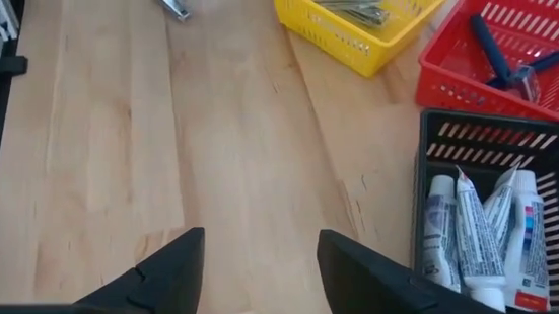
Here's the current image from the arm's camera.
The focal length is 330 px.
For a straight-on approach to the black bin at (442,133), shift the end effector 14.6 cm right and 0.5 cm up.
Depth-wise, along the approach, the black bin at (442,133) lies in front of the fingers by 15.2 cm.
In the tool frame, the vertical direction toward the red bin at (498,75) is up.
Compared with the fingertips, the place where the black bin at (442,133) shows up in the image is higher.
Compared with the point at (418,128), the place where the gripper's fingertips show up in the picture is lower.
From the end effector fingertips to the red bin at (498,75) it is 30.6 cm.
